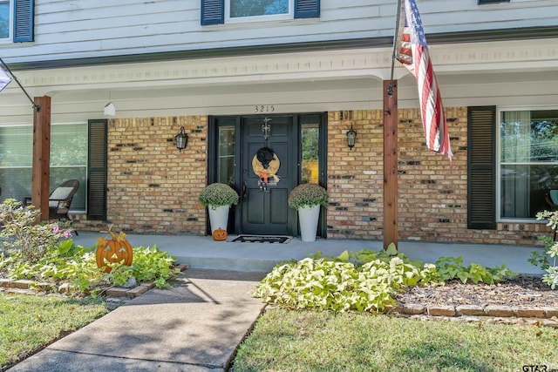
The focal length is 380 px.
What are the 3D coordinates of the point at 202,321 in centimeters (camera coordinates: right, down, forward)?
(-61, 107, 302)

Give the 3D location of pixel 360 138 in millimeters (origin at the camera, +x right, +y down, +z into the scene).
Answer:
(1285, -756, 5996)

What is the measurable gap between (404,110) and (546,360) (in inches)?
167

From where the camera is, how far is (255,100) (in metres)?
6.36

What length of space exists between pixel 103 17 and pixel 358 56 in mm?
4245

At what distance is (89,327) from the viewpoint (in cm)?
290

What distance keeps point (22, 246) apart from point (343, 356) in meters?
3.88

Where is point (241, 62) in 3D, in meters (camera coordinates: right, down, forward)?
(-0.49, -1.61, 4.95)

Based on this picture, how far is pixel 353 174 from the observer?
6.00 metres

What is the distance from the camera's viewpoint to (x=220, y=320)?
303 cm

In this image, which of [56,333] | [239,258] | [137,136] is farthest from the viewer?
[137,136]

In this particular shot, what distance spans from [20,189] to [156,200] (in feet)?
9.31

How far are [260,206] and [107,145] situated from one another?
3.00 meters

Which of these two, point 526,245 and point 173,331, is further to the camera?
point 526,245

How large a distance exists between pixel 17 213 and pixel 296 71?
12.2 ft

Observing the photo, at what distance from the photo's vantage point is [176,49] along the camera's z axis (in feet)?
19.3

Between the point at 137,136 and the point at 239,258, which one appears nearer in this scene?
the point at 239,258

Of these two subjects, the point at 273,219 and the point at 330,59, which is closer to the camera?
the point at 330,59

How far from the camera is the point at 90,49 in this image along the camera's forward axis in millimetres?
6156

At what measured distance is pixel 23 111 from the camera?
7.16m

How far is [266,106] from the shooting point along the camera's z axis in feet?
20.8

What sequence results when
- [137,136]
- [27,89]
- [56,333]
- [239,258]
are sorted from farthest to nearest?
[137,136]
[27,89]
[239,258]
[56,333]

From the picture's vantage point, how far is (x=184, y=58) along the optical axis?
16.3ft
